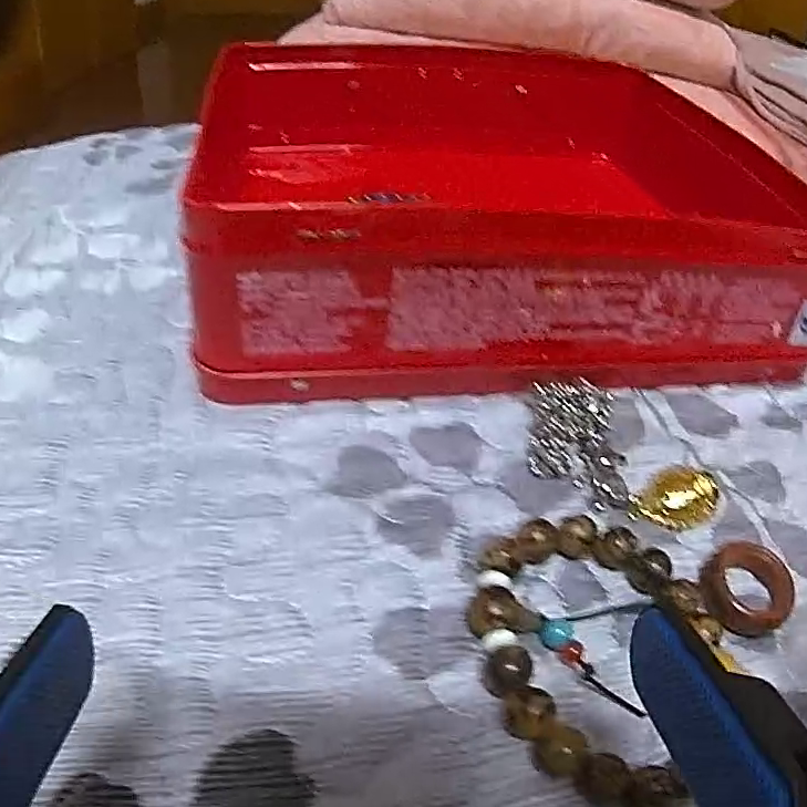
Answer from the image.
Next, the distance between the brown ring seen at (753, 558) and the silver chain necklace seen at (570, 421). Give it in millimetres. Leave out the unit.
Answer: 70
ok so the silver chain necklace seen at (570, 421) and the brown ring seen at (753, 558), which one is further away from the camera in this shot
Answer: silver chain necklace
